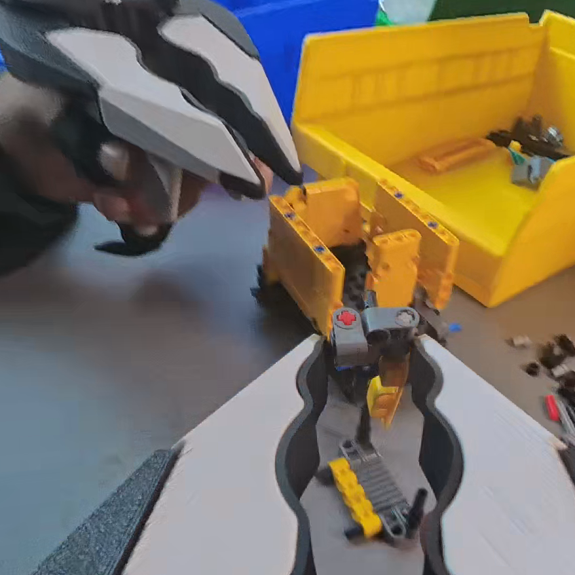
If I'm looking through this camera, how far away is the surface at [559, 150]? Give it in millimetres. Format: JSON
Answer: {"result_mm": 485}
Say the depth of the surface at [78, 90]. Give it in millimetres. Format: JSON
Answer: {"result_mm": 220}
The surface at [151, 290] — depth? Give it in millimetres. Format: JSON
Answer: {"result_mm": 343}
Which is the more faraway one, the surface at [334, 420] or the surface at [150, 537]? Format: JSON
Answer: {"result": "surface at [334, 420]"}
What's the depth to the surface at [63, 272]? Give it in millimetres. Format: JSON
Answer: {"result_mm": 356}
